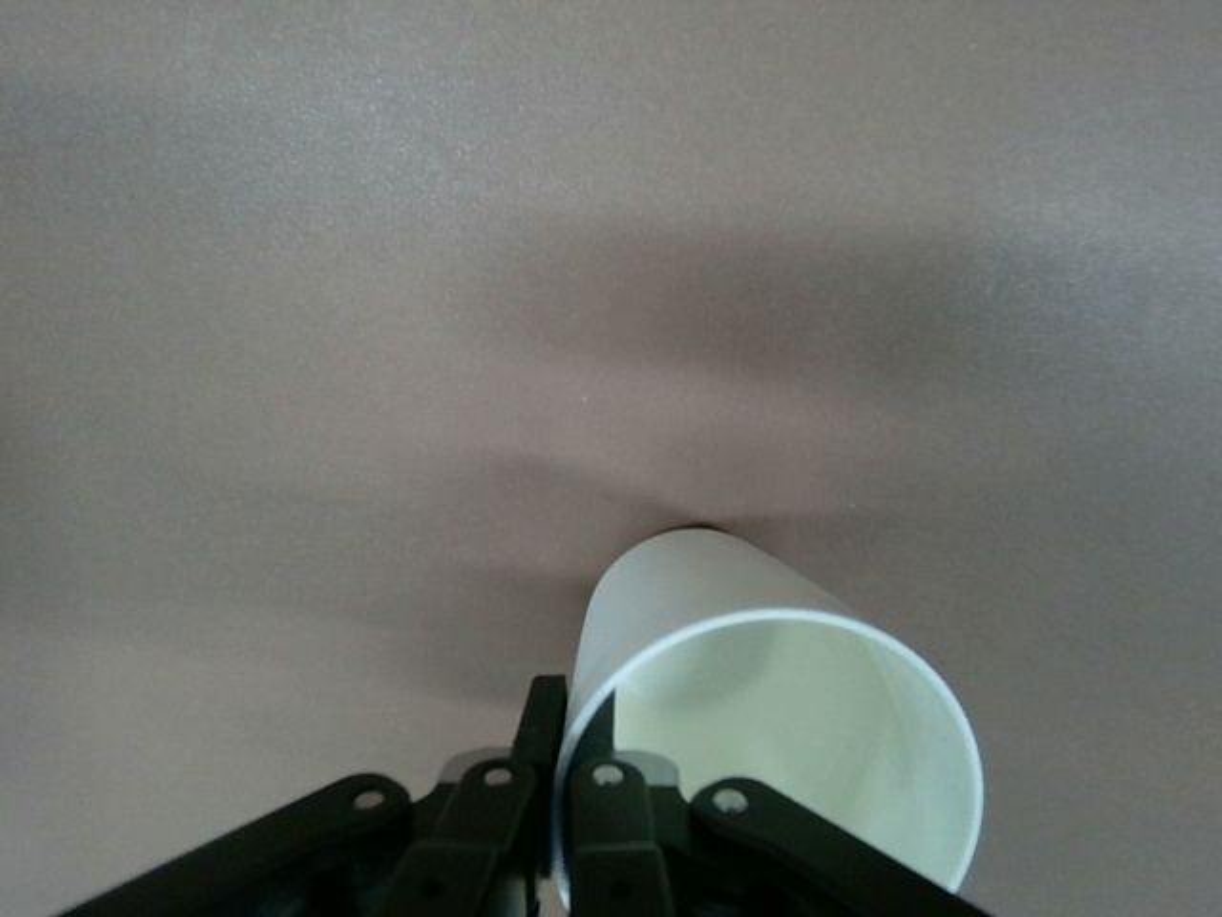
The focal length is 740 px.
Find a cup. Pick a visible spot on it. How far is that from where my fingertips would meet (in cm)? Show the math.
Where the fingertips would meet: at (570, 746), depth: about 16.4 cm
Cup: at (739, 673), depth: about 21.3 cm
Forward = object depth - fingertip depth = 21.3 - 16.4 = 4.9 cm
Right of the fingertips: about 4.6 cm
Down from the fingertips: about -0.3 cm
Total distance = sqrt(forward^2 + right^2 + down^2) = sqrt(4.9^2 + 4.6^2 + (-0.3)^2) = 6.7 cm
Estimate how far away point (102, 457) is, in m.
0.20
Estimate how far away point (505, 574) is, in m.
0.21
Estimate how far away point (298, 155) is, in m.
0.17
